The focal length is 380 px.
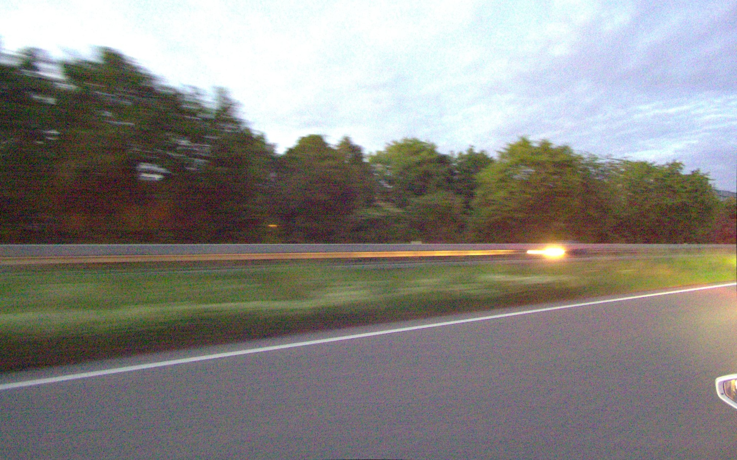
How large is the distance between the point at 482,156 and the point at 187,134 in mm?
39501

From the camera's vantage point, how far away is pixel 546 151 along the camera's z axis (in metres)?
31.0

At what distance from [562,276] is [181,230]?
1709cm

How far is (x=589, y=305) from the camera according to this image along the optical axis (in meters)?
7.83

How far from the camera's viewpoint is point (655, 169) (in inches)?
1637

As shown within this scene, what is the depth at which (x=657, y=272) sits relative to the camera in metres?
11.8

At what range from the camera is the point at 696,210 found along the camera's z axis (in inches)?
1701

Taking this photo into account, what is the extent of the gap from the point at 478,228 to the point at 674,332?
84.6 feet

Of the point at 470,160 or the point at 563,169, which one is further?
the point at 470,160

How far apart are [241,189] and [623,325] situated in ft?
58.4

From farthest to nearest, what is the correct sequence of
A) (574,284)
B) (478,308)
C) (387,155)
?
1. (387,155)
2. (574,284)
3. (478,308)

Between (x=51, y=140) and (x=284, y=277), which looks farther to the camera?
(x=51, y=140)

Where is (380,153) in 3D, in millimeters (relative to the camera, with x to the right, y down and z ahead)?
(1260, -10386, 51667)

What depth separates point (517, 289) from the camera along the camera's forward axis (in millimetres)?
7819

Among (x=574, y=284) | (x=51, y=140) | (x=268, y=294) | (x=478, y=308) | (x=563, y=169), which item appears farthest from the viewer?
(x=563, y=169)

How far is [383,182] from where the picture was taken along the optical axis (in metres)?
45.0

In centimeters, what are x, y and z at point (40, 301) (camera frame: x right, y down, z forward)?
(-431, 86, 491)

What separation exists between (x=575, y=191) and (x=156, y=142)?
2991 cm

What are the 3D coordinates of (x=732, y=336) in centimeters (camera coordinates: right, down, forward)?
(544, 150, 570)

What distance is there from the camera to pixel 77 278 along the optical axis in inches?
234

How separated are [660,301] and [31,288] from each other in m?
11.7

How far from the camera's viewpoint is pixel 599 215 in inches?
1419

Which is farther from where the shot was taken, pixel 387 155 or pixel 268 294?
pixel 387 155
